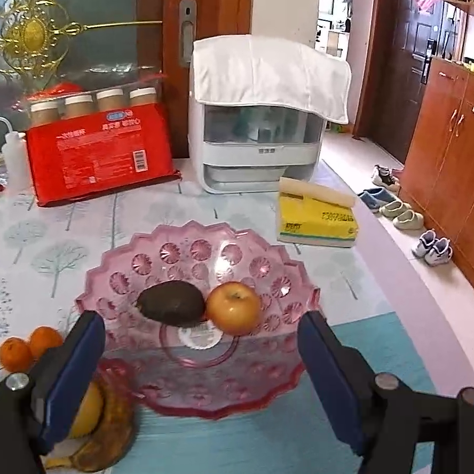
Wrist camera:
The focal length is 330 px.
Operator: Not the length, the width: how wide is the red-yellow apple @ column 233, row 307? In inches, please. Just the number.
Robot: 2.6
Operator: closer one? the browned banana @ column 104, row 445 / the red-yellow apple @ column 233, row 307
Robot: browned banana
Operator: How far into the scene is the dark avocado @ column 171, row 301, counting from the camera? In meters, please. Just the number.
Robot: 0.371
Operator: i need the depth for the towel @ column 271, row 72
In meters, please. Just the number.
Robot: 0.499
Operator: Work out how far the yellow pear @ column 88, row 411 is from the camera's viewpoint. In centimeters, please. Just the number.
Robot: 26.0
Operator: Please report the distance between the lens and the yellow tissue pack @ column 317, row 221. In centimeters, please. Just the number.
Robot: 50.5
